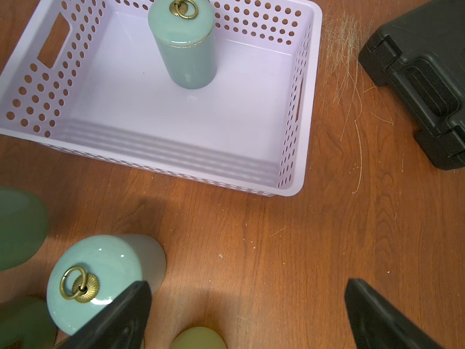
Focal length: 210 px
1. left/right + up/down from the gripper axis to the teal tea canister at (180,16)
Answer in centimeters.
To line the gripper up with the teal tea canister at (180,16) in its own frame, it should move 8cm left and 13cm up.
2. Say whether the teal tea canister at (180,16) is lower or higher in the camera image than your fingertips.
The teal tea canister at (180,16) is higher in the camera image.
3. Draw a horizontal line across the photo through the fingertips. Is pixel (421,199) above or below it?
Pixel (421,199) appears above the fingertips in the photo.
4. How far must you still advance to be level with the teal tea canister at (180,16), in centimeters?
The forward distance from the fingertips along the approach axis to the teal tea canister at (180,16) is 23cm.
